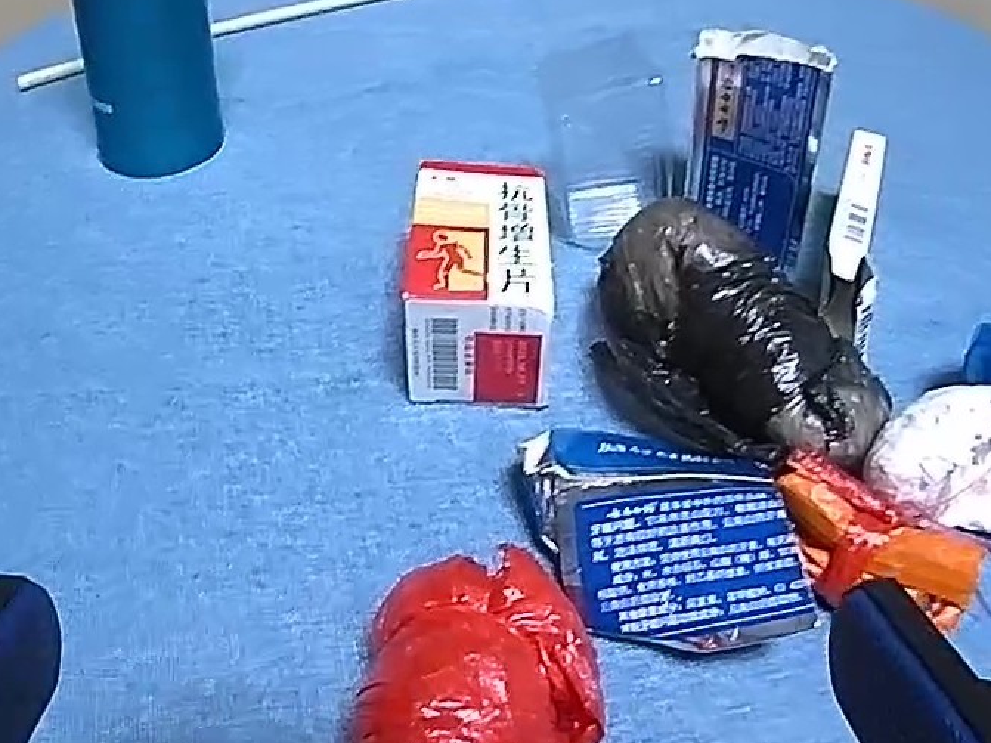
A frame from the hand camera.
Operator: Which direction of camera yaw, right or left, would bring the blue packet near column 674, row 547 closer to the middle of the image?
Robot: right
Operator: If this image were projected onto a see-through screen, is the blue packet near column 674, row 547 on the right or left for viewers behind the screen?
Robot: left
